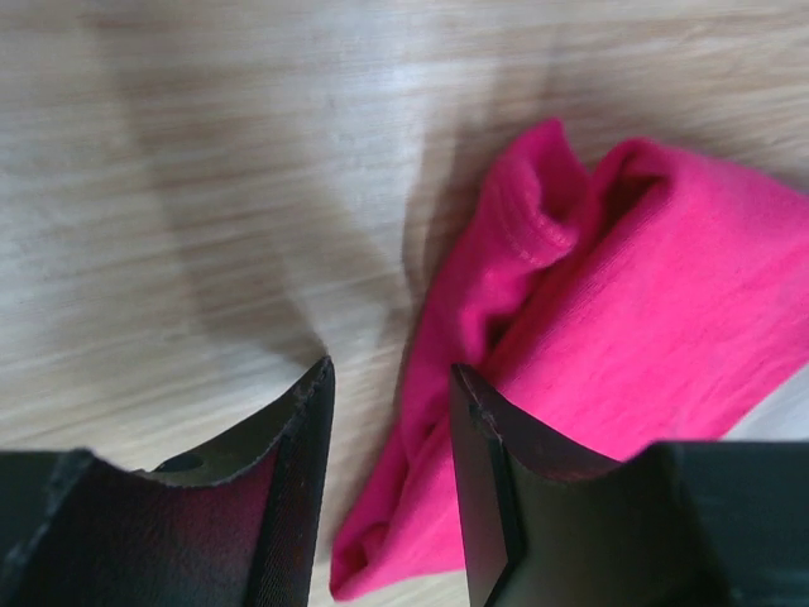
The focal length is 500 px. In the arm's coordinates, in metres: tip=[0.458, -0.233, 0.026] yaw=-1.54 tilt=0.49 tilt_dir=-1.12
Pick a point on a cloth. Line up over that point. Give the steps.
Cloth: at (627, 297)
Where the gripper would land: (382, 348)
Error right in the picture ≈ 0.062 m
Error up in the picture ≈ 0.022 m
Picture right, in the arm's axes = (cos(yaw), sin(yaw)) = (cos(-1.54), sin(-1.54)) = (0.031, -1.000)
Picture up, in the arm's axes = (-sin(yaw), cos(yaw)) = (1.000, 0.031)
Move = error right × picture right + error up × picture up = 0.062 × (0.031, -1.000) + 0.022 × (1.000, 0.031) = (0.024, -0.061) m
New position = tip + move = (0.458, -0.233) + (0.024, -0.061) = (0.482, -0.294) m
Length of the move = √(0.024² + (-0.061)²) = 0.066 m
Lined up to begin with (within 0.02 m)? 0.066 ≥ 0.02, so no
